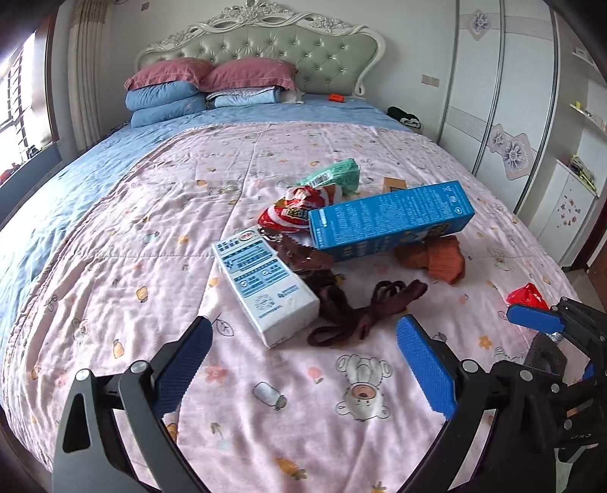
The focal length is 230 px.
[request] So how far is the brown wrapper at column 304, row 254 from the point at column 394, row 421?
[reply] Just about 14.8 centimetres.
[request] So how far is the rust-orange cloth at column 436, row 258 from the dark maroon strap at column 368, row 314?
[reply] Just about 10.9 centimetres.
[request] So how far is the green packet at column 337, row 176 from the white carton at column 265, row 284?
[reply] Just about 20.9 centimetres.
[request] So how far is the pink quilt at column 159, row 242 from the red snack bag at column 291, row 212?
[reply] Just about 18.3 centimetres.
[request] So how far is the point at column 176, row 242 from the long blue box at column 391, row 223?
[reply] Just about 25.5 centimetres.
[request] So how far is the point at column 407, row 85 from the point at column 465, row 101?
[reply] Just about 56.1 centimetres.
